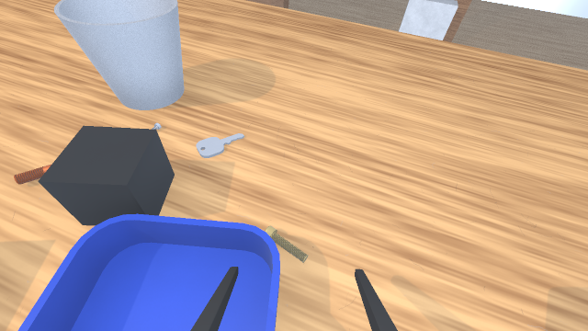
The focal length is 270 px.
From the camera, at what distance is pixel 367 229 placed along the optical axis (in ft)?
0.636

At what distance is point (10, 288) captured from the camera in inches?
6.06

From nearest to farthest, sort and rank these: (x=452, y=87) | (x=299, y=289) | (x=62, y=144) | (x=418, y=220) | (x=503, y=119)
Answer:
(x=299, y=289) → (x=418, y=220) → (x=62, y=144) → (x=503, y=119) → (x=452, y=87)

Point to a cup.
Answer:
(130, 47)

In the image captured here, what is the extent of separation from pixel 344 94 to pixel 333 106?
2.8 centimetres

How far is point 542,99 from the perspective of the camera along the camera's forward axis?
1.077 ft

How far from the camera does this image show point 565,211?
0.708ft

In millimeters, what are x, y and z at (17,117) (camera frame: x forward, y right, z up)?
(249, -254, 44)

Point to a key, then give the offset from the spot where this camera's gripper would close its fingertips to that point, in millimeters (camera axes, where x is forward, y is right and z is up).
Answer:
(215, 145), offset (95, -70, 73)

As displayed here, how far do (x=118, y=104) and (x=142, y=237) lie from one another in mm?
168

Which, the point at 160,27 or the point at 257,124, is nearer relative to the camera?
the point at 160,27

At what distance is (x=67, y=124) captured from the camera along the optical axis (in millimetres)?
247

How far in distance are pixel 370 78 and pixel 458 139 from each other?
0.126 m

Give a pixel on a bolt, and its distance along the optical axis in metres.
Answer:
[286,244], 0.175 metres

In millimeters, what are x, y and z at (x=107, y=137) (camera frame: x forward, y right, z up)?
(173, -120, 18)

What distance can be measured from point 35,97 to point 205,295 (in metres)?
0.277

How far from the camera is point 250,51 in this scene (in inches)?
14.28

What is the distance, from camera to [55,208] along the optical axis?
0.621 feet

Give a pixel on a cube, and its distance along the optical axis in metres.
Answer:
[110,174], 0.153 metres

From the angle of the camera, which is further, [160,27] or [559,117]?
[559,117]

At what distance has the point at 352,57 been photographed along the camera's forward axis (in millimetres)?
371
